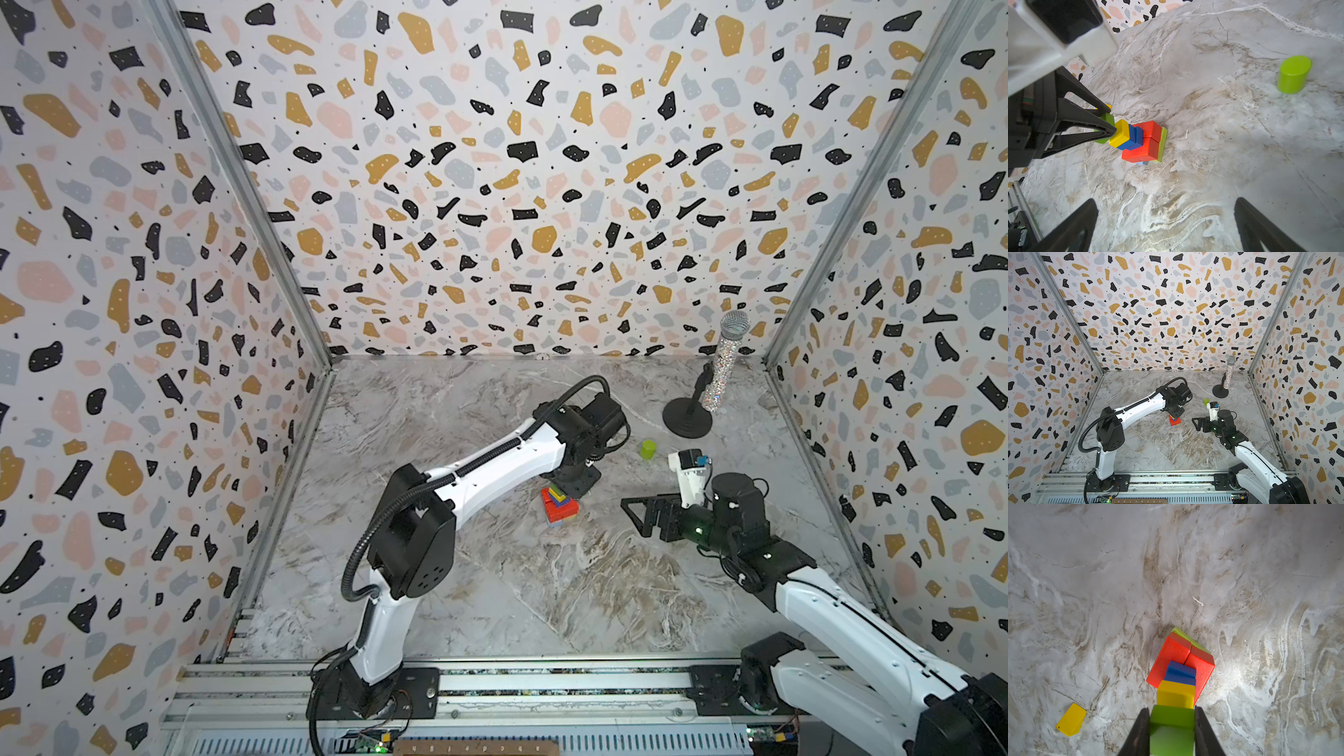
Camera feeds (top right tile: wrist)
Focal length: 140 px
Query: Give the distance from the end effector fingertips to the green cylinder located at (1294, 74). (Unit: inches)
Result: 8.0 inches
